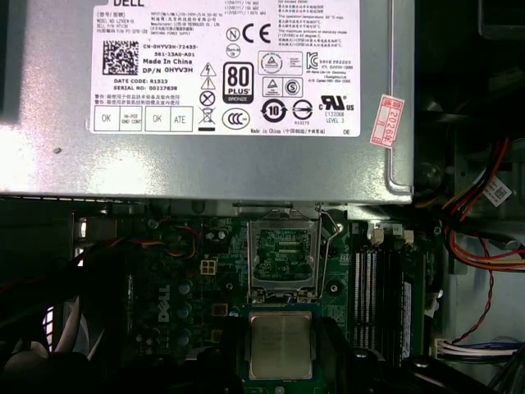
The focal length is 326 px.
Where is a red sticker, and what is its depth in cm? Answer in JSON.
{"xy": [386, 121], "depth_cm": 9.4}
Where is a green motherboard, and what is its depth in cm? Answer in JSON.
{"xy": [165, 283], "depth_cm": 23.2}
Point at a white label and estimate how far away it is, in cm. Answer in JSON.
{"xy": [225, 69], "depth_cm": 9.3}
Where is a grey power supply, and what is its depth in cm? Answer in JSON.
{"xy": [49, 157], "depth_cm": 9.2}
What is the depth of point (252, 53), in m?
0.094
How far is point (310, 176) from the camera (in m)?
0.094
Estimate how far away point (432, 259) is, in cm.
23.7
